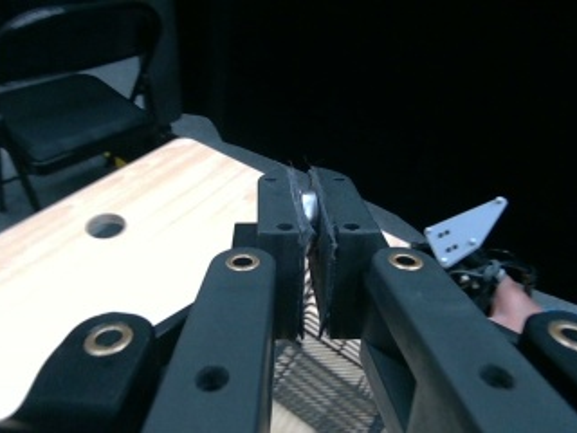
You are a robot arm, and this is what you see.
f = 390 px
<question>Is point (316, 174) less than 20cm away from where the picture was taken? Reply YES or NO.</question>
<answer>YES.</answer>
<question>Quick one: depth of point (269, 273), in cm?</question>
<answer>7cm.</answer>
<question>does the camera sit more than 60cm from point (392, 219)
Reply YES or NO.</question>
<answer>YES.</answer>
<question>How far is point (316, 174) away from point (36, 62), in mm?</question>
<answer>1046mm.</answer>
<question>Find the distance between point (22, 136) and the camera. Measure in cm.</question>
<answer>103cm.</answer>
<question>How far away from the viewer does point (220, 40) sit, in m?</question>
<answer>1.39m.</answer>
